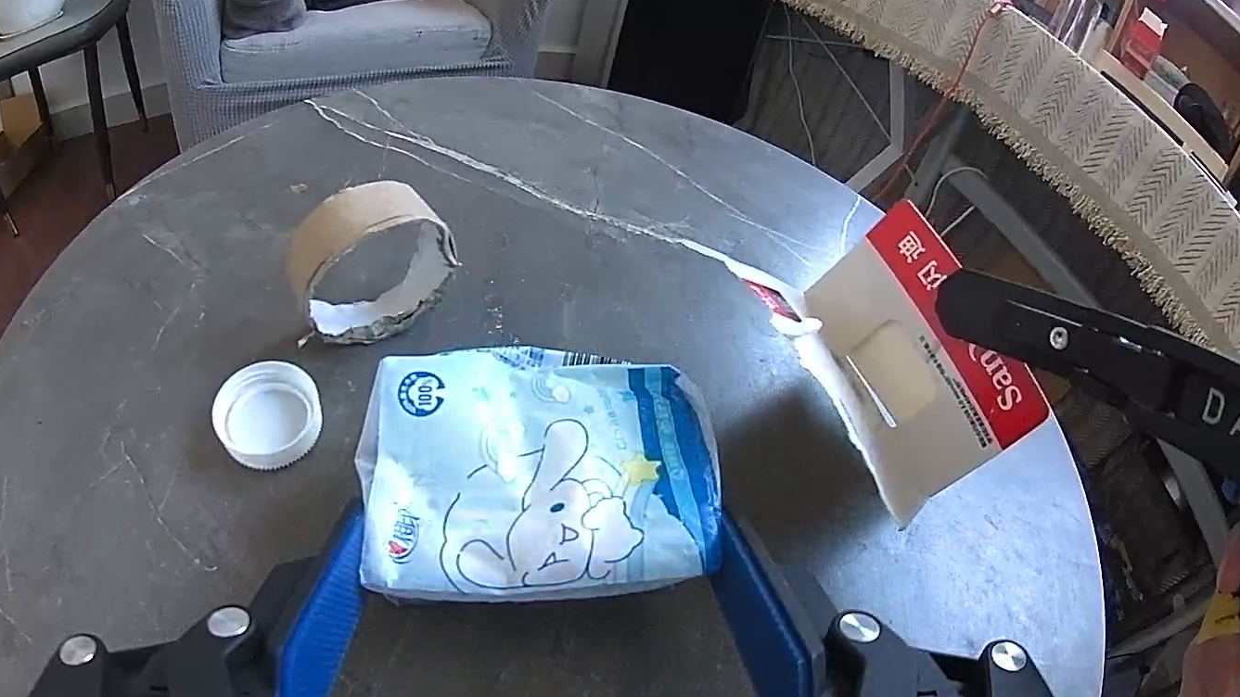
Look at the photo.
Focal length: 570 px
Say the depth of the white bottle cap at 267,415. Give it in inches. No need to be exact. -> Maybe 6in.
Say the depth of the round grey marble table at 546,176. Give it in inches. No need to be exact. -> Maybe 10in.
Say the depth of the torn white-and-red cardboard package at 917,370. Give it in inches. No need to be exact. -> Maybe 5in.
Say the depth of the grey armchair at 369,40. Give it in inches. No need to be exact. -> Maybe 32in.
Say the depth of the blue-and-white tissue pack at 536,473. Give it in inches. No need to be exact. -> Maybe 4in.
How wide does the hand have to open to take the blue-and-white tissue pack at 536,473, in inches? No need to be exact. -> Approximately 3in.
